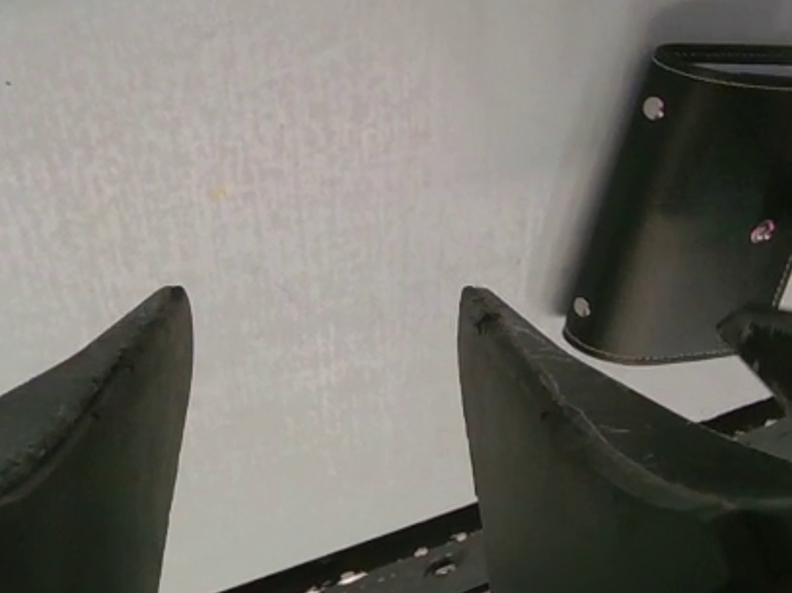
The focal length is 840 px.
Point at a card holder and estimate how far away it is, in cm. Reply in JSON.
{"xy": [742, 131], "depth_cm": 24.8}
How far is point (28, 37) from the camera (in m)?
0.19
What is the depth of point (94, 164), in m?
0.21
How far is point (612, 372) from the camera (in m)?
0.33
